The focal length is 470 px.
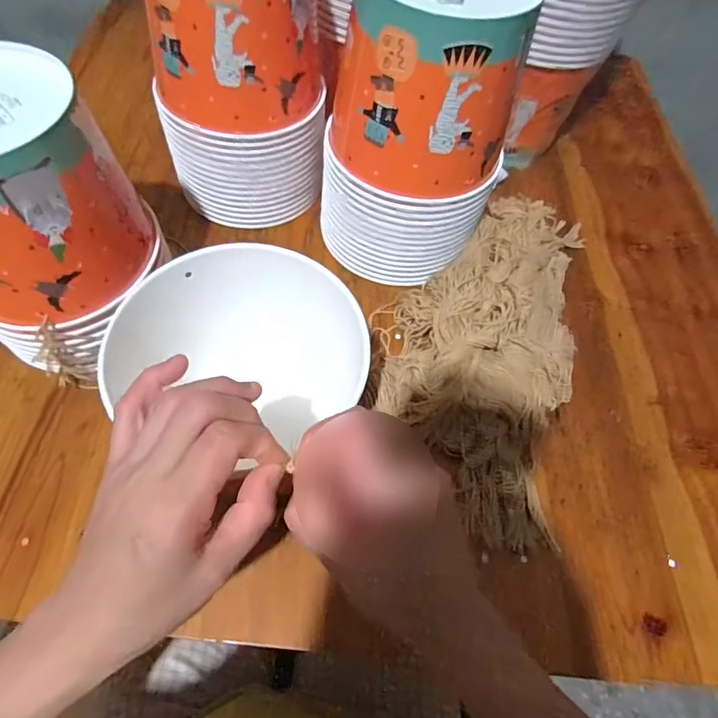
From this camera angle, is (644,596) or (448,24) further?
(644,596)

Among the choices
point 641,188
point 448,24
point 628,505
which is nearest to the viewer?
point 448,24

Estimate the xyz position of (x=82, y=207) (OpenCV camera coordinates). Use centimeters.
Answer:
(-18.8, -10.3, 31.1)

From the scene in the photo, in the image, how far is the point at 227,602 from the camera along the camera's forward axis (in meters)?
0.345

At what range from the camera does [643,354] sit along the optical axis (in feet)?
1.569

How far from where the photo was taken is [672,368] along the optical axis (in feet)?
1.551

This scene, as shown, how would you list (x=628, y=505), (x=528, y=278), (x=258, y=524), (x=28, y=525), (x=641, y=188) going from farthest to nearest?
(x=641, y=188) → (x=528, y=278) → (x=628, y=505) → (x=28, y=525) → (x=258, y=524)

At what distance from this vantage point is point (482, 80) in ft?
1.078

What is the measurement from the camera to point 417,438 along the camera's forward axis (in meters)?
0.376

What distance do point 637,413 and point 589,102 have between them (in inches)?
19.48

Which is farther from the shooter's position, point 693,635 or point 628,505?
point 628,505

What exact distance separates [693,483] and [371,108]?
409 millimetres

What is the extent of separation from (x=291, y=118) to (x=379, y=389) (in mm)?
263

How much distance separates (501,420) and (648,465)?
146mm

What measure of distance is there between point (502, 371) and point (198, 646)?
1.305 feet

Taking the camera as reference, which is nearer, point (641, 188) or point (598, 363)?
point (598, 363)

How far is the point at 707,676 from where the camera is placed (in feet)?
1.143

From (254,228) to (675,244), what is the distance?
481mm

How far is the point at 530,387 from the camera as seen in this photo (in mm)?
387

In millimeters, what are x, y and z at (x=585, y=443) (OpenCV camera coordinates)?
(199, 73, 427)

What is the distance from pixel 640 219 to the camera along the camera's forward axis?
0.567 metres

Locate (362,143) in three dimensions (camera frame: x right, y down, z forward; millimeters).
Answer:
(2, -177, 381)

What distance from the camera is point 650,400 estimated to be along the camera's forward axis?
0.451 metres
